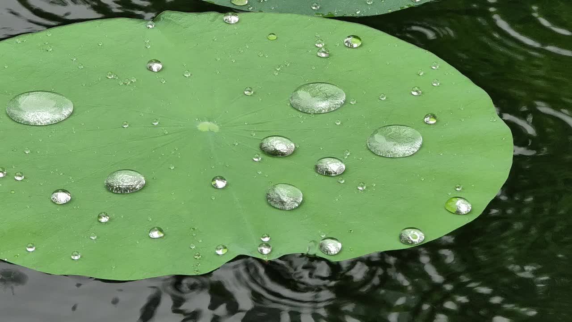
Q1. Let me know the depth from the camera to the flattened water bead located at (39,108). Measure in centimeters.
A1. Depth: 34 cm.

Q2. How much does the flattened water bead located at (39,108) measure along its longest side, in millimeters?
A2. 26 mm.

